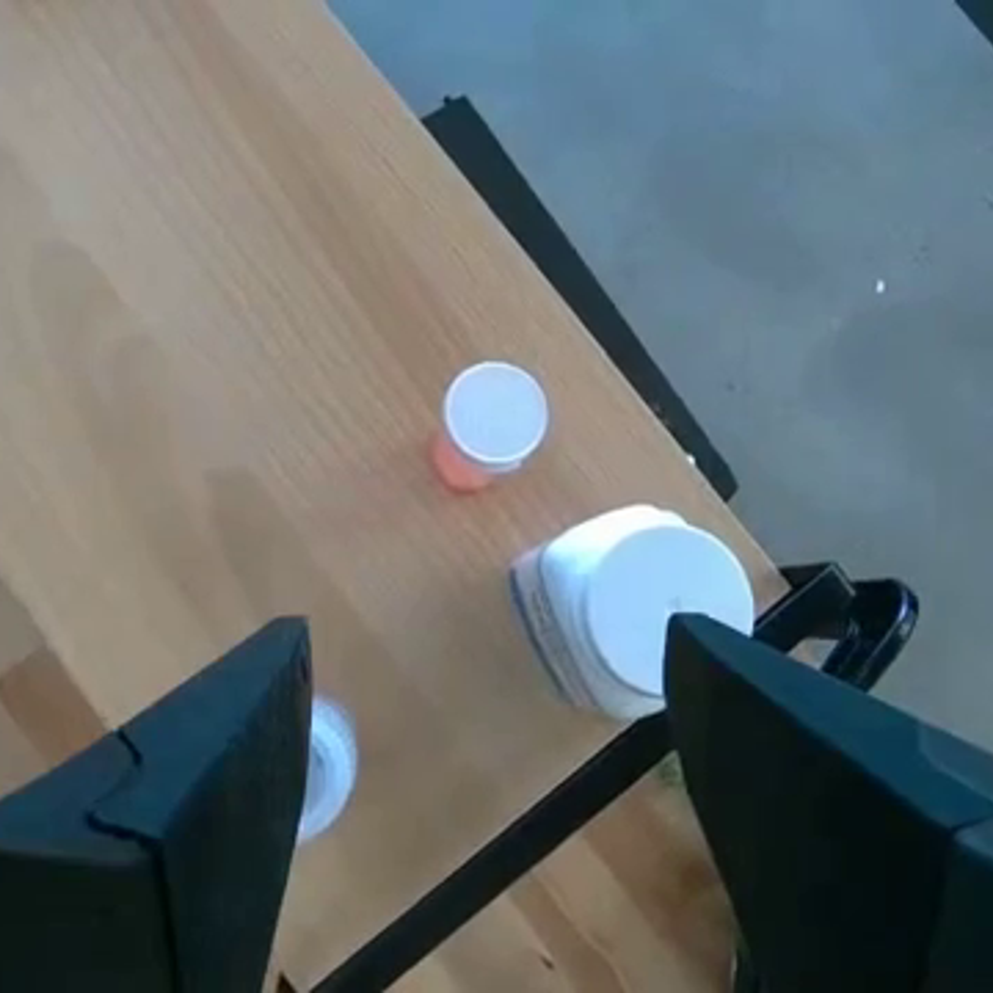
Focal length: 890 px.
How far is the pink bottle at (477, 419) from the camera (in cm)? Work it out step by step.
Real size ≈ 2.7 cm
Endpoints: (446, 388), (522, 464)
Size in the image = √((522 - 446)² + (464 - 388)²) = 107 px
Distance from the camera = focal length · real size / size in the image = 890 · 2.7 / 107 = 22.5 cm
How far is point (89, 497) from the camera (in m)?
0.277
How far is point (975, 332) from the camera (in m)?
1.359
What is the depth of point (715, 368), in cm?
131.7
